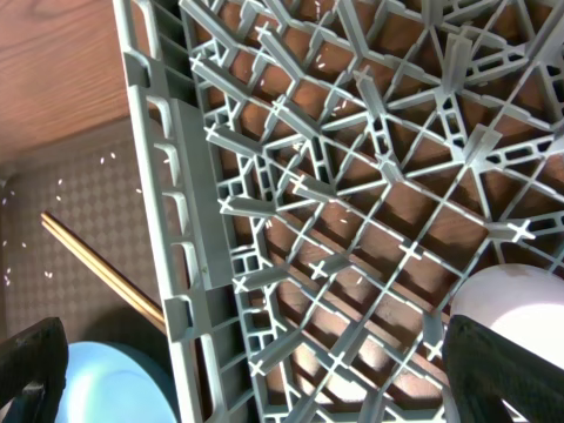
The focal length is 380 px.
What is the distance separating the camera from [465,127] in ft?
0.915

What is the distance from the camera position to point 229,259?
13.02 inches

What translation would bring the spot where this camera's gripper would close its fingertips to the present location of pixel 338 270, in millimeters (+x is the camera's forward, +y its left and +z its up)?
(190, -48, -9)

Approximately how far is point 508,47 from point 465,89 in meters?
0.035

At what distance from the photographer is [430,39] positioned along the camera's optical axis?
11.27 inches

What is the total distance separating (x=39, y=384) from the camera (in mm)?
77

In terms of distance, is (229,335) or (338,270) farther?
(229,335)

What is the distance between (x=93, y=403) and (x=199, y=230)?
0.251 m

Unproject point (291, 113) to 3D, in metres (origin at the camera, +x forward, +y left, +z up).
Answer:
(0.302, -0.007, 0.077)

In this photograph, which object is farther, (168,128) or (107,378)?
(107,378)

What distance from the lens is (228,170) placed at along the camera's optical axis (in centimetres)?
35.0

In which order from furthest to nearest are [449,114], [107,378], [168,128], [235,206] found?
[107,378], [168,128], [449,114], [235,206]

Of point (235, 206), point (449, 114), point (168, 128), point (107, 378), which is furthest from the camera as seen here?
point (107, 378)

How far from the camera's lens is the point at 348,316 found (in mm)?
306

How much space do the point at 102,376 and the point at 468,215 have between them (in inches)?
15.07

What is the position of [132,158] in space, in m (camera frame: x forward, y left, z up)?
(0.395, 0.159, 0.057)

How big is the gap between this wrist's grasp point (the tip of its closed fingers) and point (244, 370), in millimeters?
253

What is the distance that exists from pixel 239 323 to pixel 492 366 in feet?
0.901

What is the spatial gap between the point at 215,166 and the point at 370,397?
22.9 cm

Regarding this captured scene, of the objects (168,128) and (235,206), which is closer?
(235,206)

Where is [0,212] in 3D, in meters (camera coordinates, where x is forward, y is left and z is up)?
(0.468, 0.364, -0.001)

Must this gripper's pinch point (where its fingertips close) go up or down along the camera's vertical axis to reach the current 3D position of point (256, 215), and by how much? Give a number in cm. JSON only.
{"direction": "up", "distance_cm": 3.1}

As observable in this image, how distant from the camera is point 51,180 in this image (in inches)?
17.21

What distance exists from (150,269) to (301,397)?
7.39 inches

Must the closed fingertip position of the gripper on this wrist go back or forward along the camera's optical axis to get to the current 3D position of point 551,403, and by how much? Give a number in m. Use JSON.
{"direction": "back", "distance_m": 0.031}

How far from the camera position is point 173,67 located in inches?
13.18

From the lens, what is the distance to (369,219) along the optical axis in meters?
0.295
